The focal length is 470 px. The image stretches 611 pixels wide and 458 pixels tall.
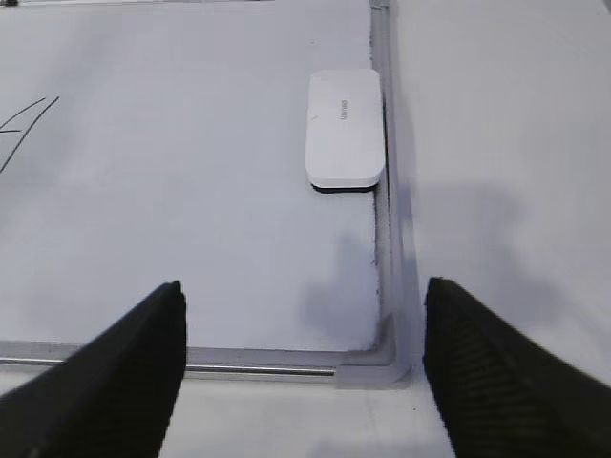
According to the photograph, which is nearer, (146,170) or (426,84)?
(146,170)

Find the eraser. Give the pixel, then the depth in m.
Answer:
(344, 126), 0.374 m

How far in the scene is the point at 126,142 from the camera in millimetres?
427

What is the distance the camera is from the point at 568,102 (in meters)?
0.430

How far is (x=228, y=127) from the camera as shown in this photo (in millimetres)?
429

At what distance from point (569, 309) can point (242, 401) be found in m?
0.226

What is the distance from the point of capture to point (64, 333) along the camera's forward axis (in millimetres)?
323

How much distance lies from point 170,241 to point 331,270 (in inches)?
4.99

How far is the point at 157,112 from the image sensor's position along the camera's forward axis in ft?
1.471

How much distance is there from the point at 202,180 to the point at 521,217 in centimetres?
25.7

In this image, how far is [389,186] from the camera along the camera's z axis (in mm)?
376

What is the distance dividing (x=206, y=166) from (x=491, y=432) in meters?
0.350

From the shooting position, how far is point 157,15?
1.787 ft

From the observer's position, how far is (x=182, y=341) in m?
0.116

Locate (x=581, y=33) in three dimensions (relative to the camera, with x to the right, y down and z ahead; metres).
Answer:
(0.282, -0.183, 0.486)

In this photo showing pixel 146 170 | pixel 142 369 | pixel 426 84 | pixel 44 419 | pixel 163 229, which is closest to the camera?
pixel 44 419

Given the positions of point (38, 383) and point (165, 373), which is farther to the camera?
point (165, 373)

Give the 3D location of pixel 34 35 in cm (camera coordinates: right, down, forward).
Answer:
(-31.1, -20.1, 53.8)
